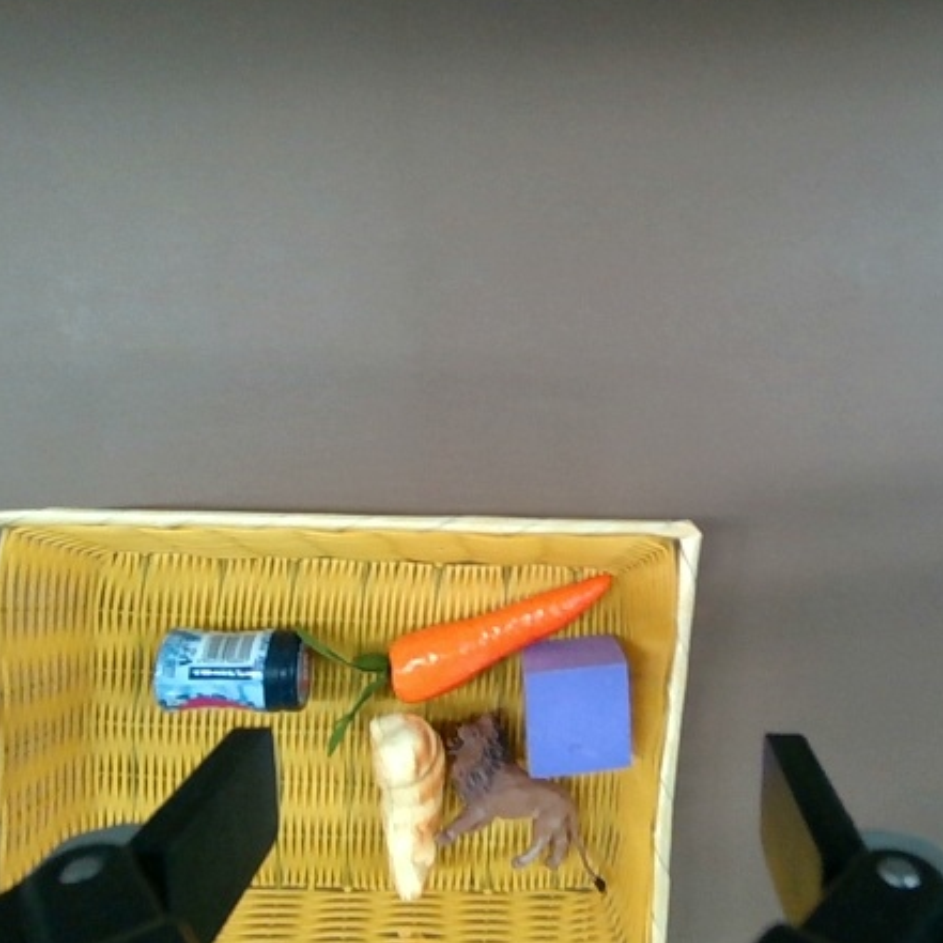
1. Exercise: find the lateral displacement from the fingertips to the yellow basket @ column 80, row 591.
Left 28.7 centimetres.
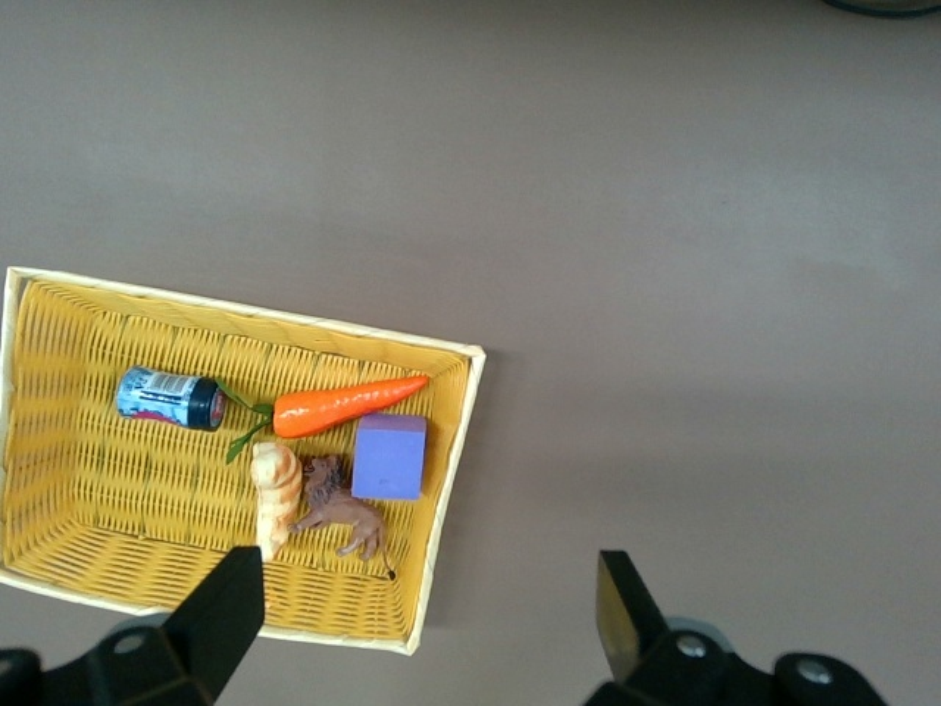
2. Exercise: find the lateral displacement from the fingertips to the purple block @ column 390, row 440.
Left 5.9 centimetres.
